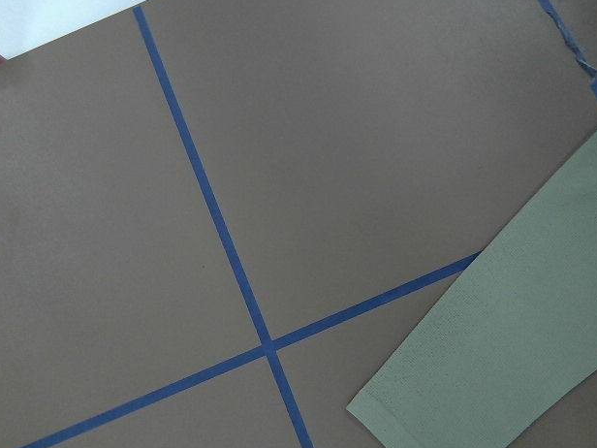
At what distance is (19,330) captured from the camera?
0.451 meters

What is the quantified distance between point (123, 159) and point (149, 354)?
0.202m

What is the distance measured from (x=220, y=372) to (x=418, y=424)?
0.189 m

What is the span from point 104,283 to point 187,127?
0.594ft

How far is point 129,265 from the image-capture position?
17.91 inches

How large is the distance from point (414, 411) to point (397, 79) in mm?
328

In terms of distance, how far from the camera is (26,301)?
0.456 meters

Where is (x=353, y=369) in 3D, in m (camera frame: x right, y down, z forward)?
(0.051, 0.137, 0.423)

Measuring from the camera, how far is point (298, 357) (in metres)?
0.428

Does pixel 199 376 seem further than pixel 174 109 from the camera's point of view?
No

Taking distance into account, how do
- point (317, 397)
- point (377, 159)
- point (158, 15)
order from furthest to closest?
point (158, 15) > point (377, 159) > point (317, 397)

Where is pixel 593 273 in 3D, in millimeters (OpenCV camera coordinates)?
(278, 47, 421)

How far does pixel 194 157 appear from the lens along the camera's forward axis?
1.542 feet

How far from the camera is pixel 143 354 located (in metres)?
0.439

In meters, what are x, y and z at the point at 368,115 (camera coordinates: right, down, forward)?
(0.072, -0.111, 0.465)

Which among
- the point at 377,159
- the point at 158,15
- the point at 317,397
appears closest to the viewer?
the point at 317,397

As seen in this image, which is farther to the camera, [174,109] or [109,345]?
[174,109]

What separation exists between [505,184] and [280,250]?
0.231m

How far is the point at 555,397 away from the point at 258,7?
1.609ft

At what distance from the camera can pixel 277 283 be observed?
44.1 centimetres

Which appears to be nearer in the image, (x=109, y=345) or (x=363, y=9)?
(x=109, y=345)

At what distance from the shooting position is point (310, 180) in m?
0.457

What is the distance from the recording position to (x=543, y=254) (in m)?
0.427
